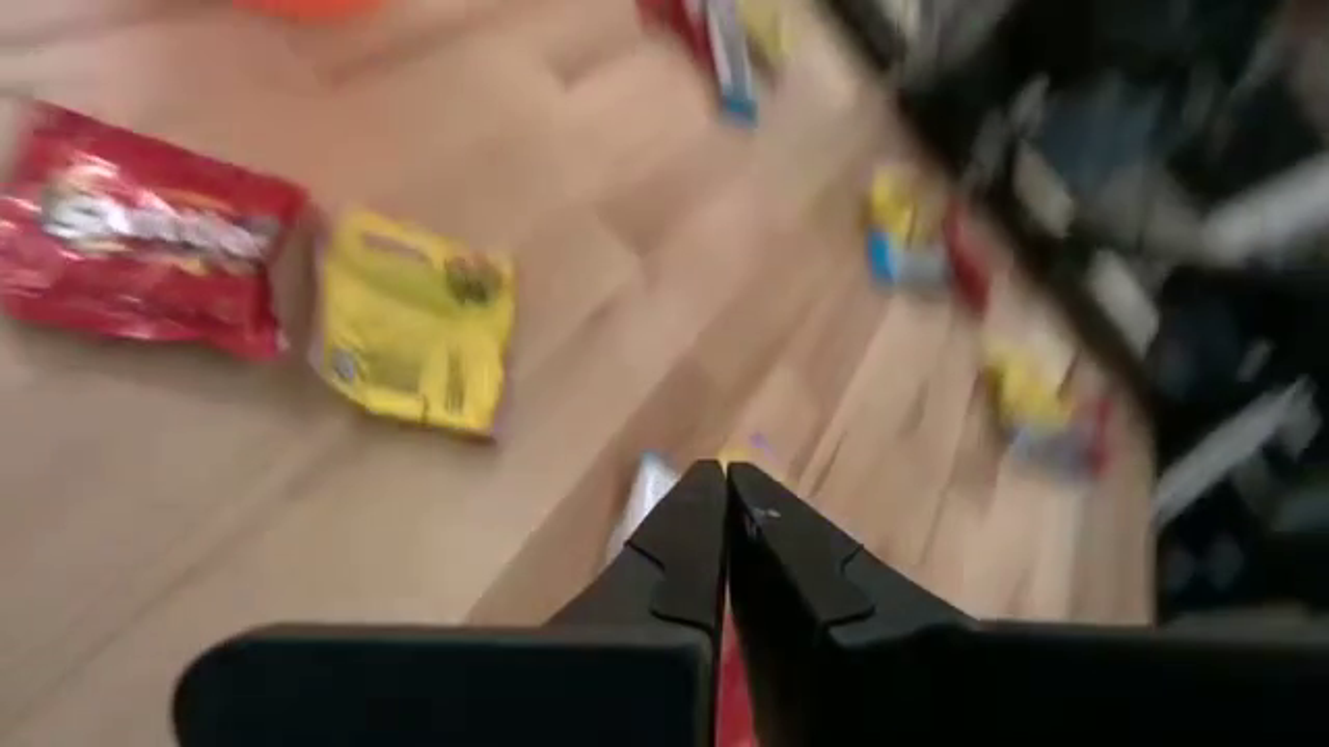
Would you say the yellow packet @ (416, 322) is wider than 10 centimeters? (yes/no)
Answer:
No.
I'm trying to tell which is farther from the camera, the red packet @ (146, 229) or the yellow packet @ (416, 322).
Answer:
The yellow packet.
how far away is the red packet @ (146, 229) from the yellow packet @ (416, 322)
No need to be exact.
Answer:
0.08 meters.
